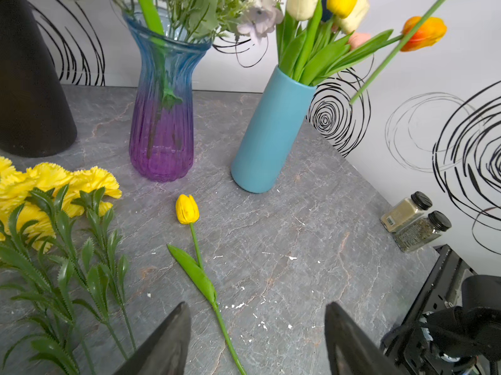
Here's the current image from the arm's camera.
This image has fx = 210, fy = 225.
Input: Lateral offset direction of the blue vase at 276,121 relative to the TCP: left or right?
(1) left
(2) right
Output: 2
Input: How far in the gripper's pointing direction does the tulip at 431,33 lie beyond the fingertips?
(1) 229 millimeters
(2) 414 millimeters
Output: 1
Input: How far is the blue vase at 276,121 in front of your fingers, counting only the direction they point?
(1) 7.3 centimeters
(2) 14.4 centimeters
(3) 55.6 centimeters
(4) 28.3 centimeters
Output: 4
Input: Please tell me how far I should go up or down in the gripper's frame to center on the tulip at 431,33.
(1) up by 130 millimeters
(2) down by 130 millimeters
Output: 1
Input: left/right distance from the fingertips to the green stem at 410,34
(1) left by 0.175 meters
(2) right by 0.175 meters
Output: 2
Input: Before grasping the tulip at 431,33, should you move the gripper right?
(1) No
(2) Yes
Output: 2
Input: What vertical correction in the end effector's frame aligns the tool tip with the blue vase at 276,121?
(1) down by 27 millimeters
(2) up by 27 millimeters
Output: 2
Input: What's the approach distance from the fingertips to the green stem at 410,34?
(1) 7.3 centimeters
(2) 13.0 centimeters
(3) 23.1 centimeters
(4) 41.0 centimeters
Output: 3
